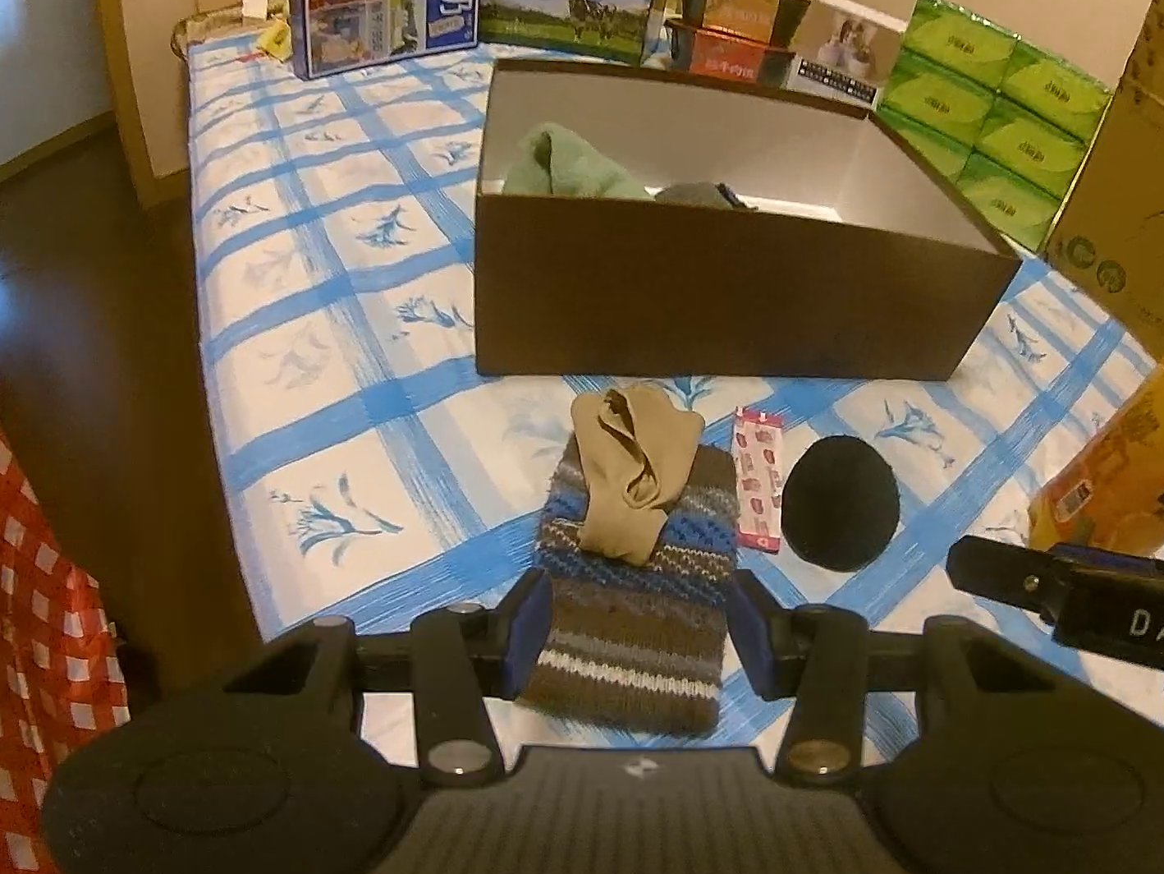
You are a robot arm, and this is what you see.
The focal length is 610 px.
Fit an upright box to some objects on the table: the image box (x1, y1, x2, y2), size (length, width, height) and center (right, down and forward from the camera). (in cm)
- striped knitted fabric: [523, 436, 738, 734]; [13.8, 8.8, 2.2]; [2.2, 6.2, 27.0] cm

